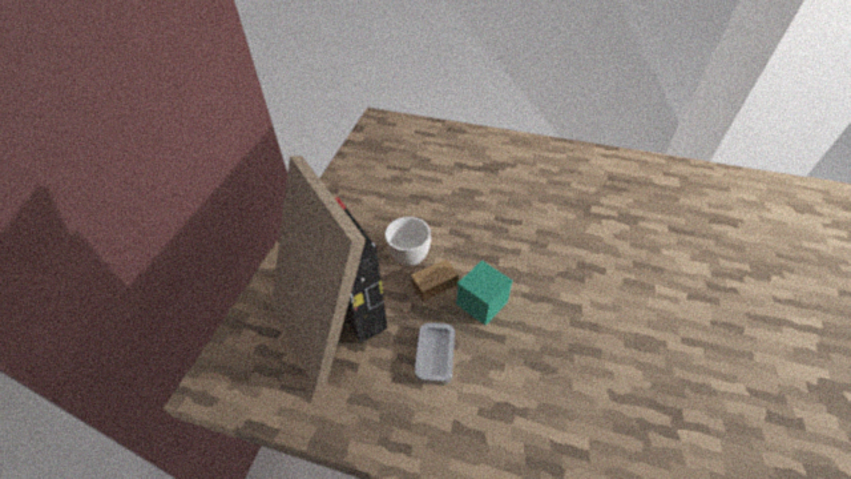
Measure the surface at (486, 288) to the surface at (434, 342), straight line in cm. about 9 cm
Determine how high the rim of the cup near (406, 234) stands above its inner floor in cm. about 4 cm
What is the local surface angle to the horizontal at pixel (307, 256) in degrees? about 70°
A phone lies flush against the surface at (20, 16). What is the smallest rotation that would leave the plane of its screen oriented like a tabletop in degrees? about 90°
